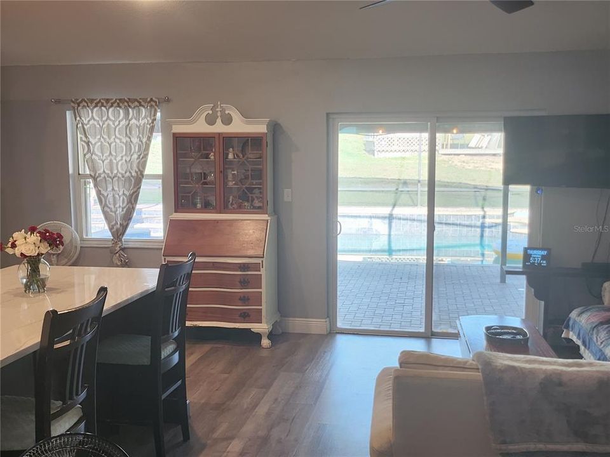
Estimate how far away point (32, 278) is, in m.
2.723
